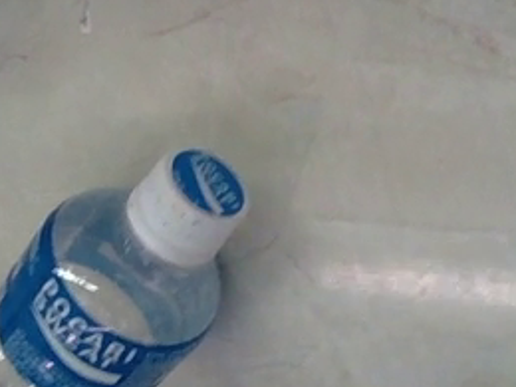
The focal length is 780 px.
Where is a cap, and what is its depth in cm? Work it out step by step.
Pixel: (187, 207)
Opposite edges: (150, 249), (226, 165)
Size in pixels = sqrt((226 - 150)^2 + (249 - 165)^2) = 113 px
True size: about 3.3 cm
Depth = focal length * true size / size in pixels = 780 * 3.3 / 113 = 22.8 cm
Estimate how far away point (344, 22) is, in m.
0.224
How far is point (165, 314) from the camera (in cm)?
23.5
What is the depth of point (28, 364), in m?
0.245
